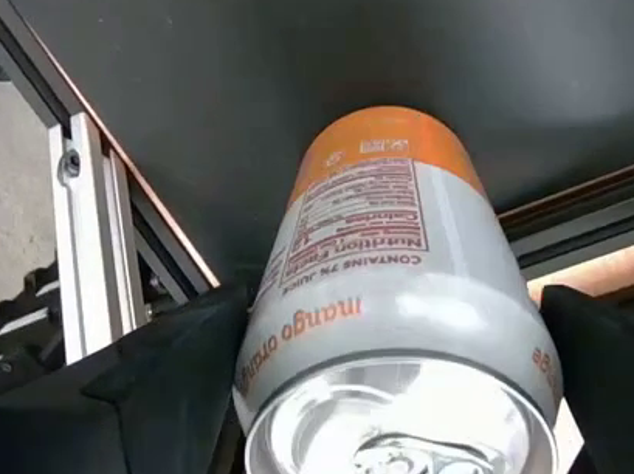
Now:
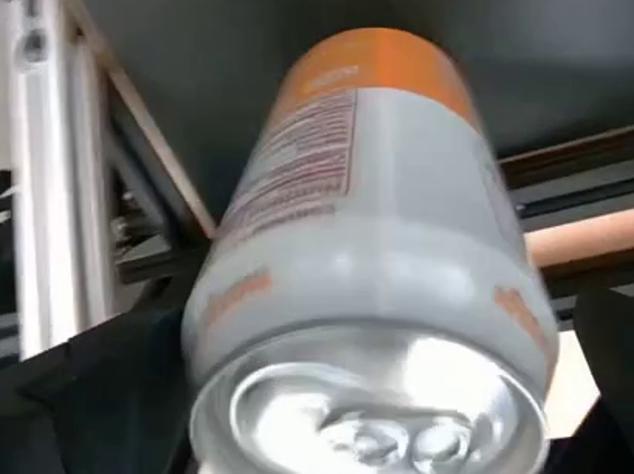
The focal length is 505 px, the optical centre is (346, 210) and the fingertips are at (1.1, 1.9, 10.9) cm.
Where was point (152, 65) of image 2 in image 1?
[170, 161]
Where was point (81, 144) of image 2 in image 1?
[113, 242]
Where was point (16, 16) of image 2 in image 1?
[56, 140]
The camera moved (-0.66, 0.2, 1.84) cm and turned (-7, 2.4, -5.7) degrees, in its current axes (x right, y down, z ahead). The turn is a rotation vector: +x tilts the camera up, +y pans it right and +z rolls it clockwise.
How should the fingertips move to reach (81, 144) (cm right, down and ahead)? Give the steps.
Same point in image 1: (113, 242)
Lens distortion: small
Corrected for the turn = (113, 242) rotated by (7, -2.4, 5.7) degrees = (87, 155)
Parallax in y = 155 − 144 = 11 px
Pixels from centre = 155 − 210 = -55 px
Depth = (focal length × move down − pixels from centre × move ahead) ÷ parallax = (505 × 0.2 − (-55) × 1.84) ÷ 11 = (101 − (-101.2)) ÷ 11 = 202.2 ÷ 11 = 18.4 cm
Right of the camera = (x − centre x) × depth ÷ focal length = (81 − 346) × 18.4 ÷ 505 = -9.7 cm
Down from the camera = (y − centre y) × depth ÷ focal length = (144 − 210) × 18.4 ÷ 505 = -2.4 cm
Offset = (right, down, depth) − fingertips = (-9.7, -2.4, 18.4) − (1.1, 1.9, 10.9) = (-10.8, -4.3, 7.5) cm
Between the fingers? no
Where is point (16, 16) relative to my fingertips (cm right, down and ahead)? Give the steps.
Same point in image 1: (56, 140)
Lens distortion: small, but there's too little parallax to triangulate reliably
Depth ≈ 16.4 cm
Right of the camera ≈ -10.9 cm
Down from the camera ≈ -6.4 cm
Offset = (right, down, depth) − fingertips = (-10.9, -6.4, 16.4) − (1.1, 1.9, 10.9) = (-12.0, -8.3, 5.5) cm
Between the fingers? no
